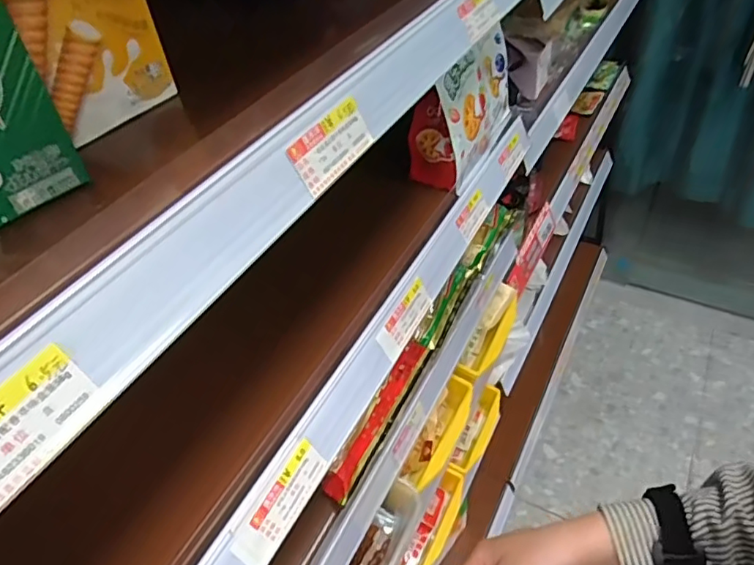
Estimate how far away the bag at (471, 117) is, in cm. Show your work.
Opposite edges: (497, 23), (458, 190)
Real size ≈ 18.0 cm
Apparent size = √((497 − 458)² + (190 − 23)²) = 171 px
Focal length ≈ 580 px
Depth = focal length × real size ÷ apparent size = 580 × 18.0 ÷ 171 = 61.1 cm
